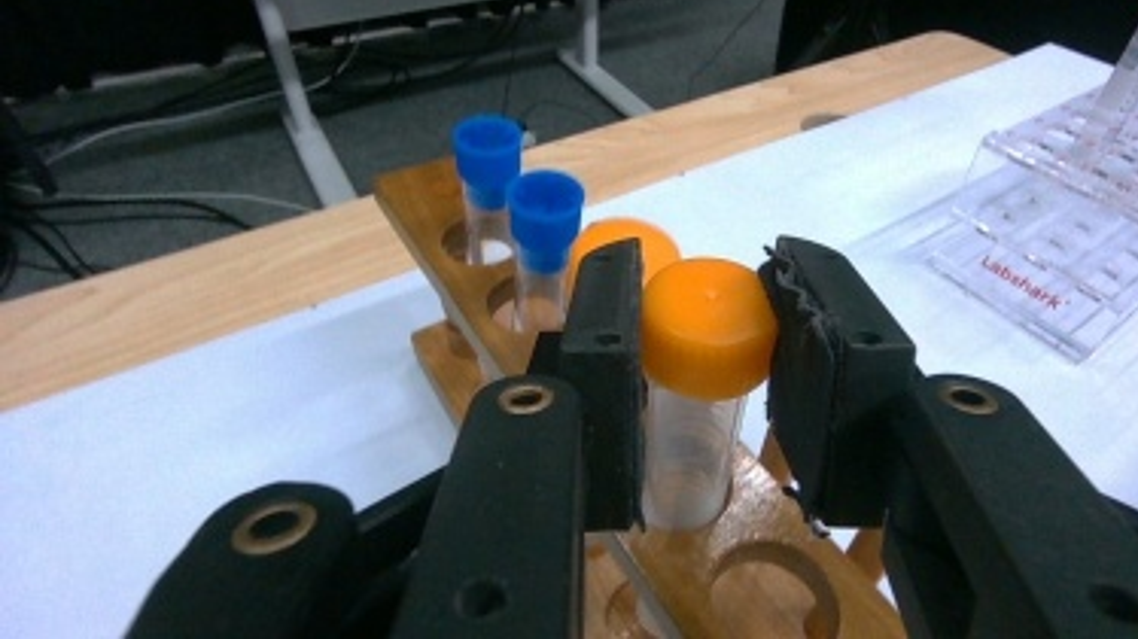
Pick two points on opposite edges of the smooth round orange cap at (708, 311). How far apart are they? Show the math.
True size ≈ 2.0 cm
Opposite edges: (708, 260), (708, 397)
Apparent size = 397 - 260 = 137 px
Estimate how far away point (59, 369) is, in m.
0.273
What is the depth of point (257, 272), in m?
0.326
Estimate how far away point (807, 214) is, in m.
0.355
